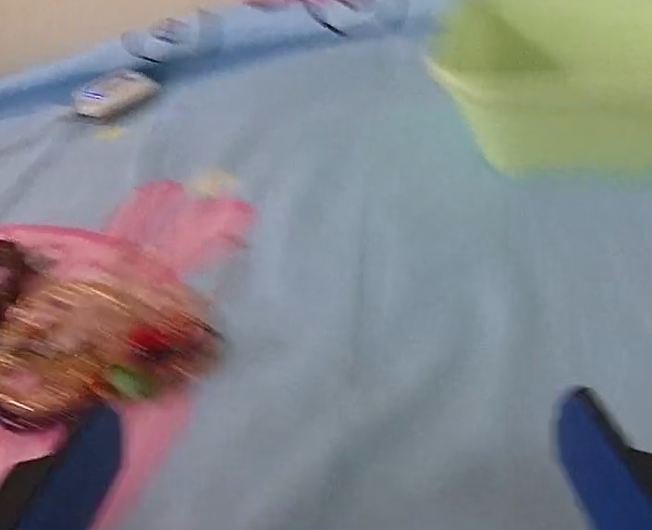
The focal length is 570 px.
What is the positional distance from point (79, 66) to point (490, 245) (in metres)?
0.422

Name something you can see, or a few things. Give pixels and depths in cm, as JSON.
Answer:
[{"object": "light green plastic tray", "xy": [611, 89], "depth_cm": 18.6}]

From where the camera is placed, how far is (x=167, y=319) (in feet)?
0.721

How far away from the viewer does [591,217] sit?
221 millimetres

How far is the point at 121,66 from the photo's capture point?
45.8cm

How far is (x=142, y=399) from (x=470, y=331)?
0.120 meters

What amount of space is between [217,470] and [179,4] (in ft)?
1.386

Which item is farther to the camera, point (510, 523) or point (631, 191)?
point (631, 191)

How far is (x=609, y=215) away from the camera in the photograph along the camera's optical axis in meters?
0.220

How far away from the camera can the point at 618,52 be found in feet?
1.018

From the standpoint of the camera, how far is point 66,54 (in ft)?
1.594

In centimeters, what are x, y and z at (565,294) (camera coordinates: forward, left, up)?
(19.4, -8.7, -1.1)

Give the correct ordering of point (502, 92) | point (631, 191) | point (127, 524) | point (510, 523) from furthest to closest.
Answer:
1. point (631, 191)
2. point (502, 92)
3. point (127, 524)
4. point (510, 523)

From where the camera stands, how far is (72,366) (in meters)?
0.204

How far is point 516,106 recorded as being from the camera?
207 mm

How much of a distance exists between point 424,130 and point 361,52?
12.9 cm

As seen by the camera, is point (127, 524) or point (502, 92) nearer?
point (127, 524)

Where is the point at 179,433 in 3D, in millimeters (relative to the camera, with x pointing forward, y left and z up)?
(182, 50, -57)
